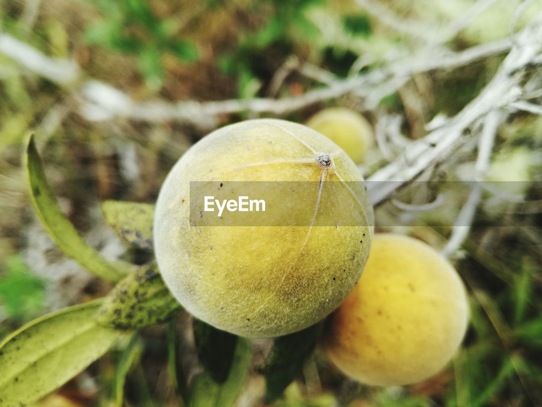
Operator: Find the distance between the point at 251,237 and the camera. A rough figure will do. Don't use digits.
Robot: Two inches
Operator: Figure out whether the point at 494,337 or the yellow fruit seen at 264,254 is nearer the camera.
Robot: The yellow fruit seen at 264,254
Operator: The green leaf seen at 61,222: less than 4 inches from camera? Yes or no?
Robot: Yes
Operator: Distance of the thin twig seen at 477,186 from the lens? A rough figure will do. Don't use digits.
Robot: Three inches
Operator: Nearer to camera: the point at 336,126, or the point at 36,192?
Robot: The point at 36,192
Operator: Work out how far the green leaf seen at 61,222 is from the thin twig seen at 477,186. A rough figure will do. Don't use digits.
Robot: Three inches
